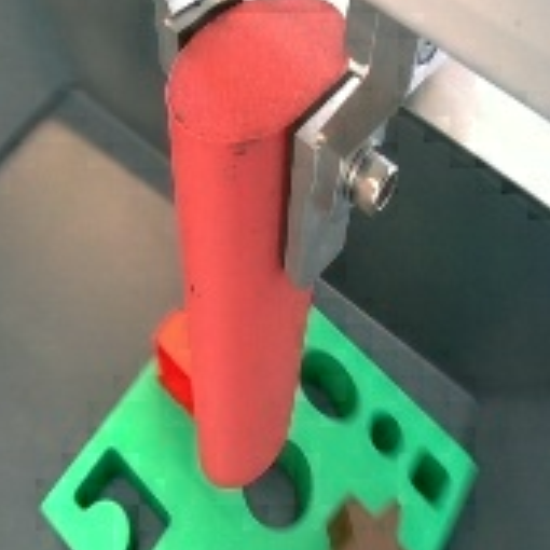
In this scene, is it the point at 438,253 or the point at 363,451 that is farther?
the point at 438,253

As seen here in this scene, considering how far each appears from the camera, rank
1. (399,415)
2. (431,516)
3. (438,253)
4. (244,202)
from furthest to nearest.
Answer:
(438,253) → (399,415) → (431,516) → (244,202)

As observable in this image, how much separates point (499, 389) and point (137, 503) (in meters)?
0.321

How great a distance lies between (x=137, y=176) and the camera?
518mm

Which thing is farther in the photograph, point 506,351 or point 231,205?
point 506,351

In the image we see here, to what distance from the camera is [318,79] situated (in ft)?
0.410

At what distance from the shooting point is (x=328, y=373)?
17.04 inches

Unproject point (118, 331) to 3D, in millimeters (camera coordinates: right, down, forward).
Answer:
(-142, 39, 446)

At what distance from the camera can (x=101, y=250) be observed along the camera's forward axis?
0.477 metres

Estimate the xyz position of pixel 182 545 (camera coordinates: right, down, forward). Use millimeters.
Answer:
(-63, 139, 337)

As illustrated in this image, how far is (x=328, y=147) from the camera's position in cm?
11.7

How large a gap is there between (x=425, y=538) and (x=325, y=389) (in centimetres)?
12.3

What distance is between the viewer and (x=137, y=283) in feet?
1.539

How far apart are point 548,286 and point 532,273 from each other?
1.4 centimetres

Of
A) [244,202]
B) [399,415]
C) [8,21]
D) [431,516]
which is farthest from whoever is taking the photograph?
[8,21]

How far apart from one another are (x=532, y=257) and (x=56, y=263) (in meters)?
0.407

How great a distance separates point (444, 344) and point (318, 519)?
185 millimetres

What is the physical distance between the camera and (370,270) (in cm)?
47.6

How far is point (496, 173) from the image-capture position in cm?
39.0

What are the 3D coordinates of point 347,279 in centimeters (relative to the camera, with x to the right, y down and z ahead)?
(6.9, 0.4, 49.1)

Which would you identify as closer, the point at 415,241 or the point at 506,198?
the point at 506,198

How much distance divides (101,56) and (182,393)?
0.303 m

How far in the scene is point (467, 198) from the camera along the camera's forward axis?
16.09 inches
